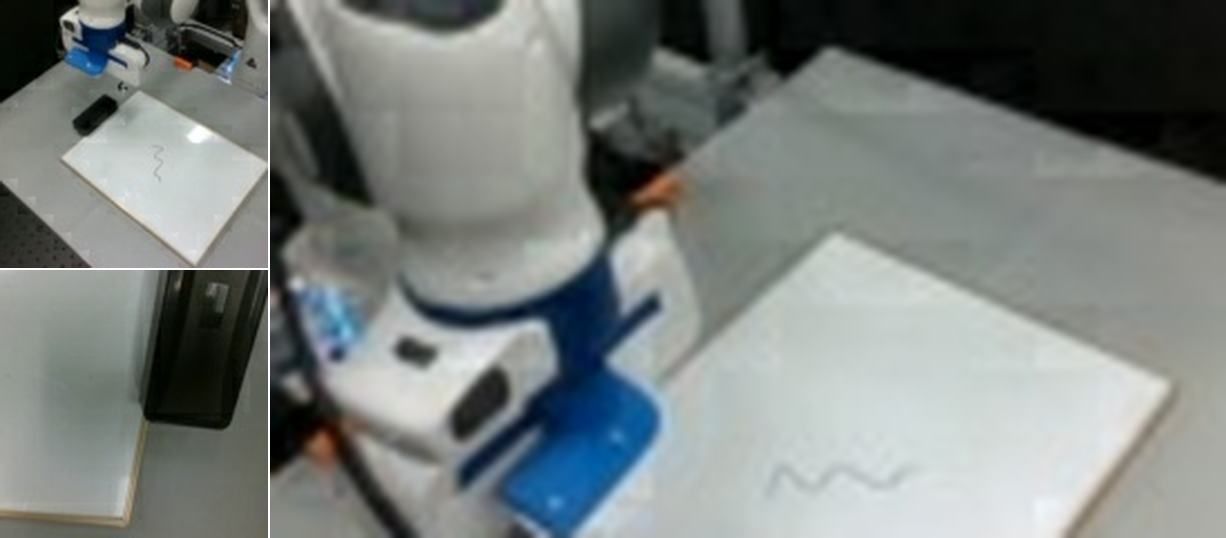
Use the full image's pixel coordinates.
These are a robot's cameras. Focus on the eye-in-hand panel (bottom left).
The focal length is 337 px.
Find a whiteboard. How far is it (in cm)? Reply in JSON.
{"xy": [67, 382], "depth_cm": 19.8}
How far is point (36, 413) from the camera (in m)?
0.20
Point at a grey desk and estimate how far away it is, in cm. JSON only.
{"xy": [213, 483], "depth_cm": 24.7}
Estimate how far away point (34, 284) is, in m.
0.18
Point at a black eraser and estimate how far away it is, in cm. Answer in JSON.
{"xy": [195, 353], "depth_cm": 16.7}
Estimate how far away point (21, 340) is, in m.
0.19
